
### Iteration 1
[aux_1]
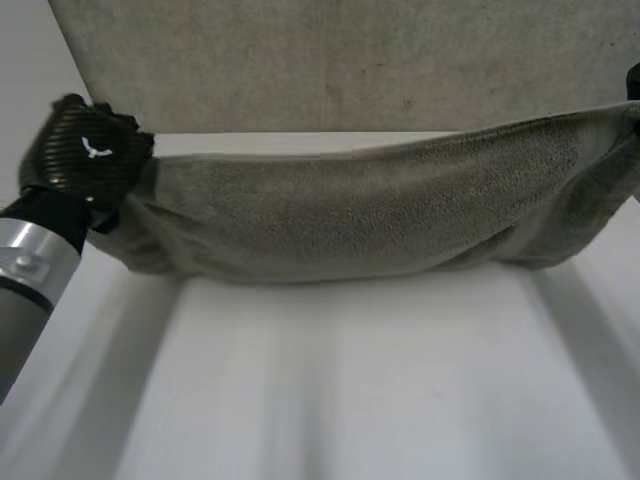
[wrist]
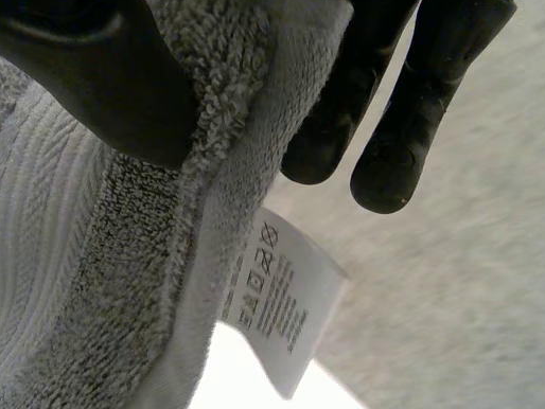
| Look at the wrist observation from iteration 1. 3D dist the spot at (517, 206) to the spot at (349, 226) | 0.24 m |

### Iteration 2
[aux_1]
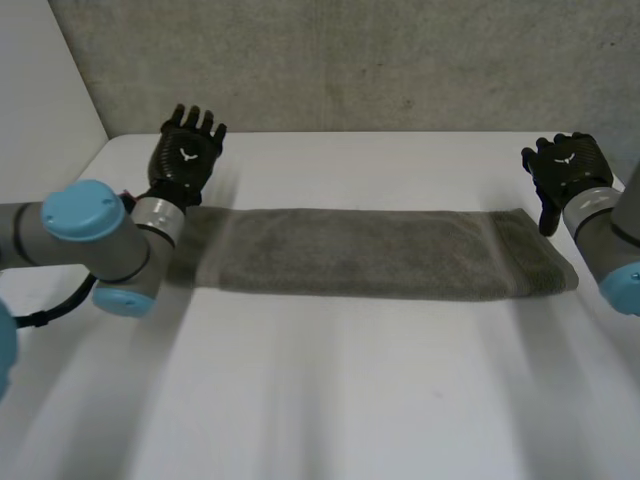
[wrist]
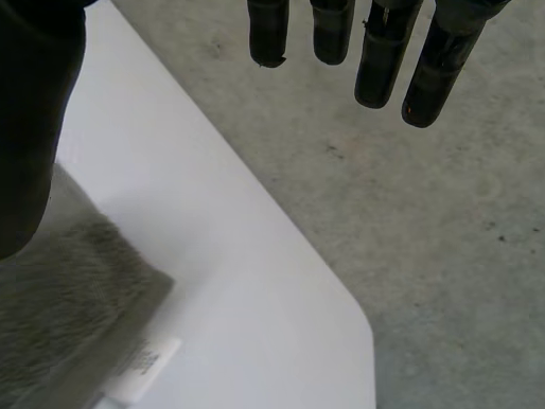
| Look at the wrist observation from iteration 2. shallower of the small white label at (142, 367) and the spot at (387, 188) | The small white label at (142, 367) |
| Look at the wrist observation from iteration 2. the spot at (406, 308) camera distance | 0.61 m |
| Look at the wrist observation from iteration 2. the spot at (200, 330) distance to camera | 0.30 m |
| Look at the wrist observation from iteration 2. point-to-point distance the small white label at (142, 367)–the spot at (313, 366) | 0.21 m |
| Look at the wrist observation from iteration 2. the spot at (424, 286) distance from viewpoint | 0.60 m |
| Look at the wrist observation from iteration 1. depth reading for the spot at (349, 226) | 0.68 m |
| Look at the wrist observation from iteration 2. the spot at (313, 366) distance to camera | 0.40 m |
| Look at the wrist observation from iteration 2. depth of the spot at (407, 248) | 0.59 m |
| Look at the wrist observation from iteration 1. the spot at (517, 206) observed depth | 0.61 m |
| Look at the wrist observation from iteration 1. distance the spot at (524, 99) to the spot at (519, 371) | 0.39 m |
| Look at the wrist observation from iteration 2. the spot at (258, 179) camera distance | 0.60 m |
